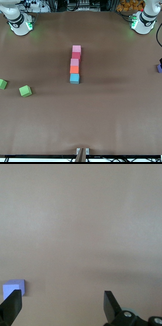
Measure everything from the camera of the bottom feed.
How far off is point 7,235 from whoever took this picture in meters? Tell me briefly.

Around 0.548 m.

what depth is point 71,321 at
Report lengths in meters. Answer in a sentence.

Point 71,321 sits about 0.597 m away.

Let me know the depth of point 72,199. Report lengths in meters. Tell me briefly.

Around 0.553 m.

More than 1 m between the camera and point 113,174?

nope

distance camera point 13,232
Report lengths in meters. Answer in a sentence.

It's 0.548 m away.

Report the depth value at point 125,169. Report lengths in meters. Tell me briefly.

0.557 m from the camera.

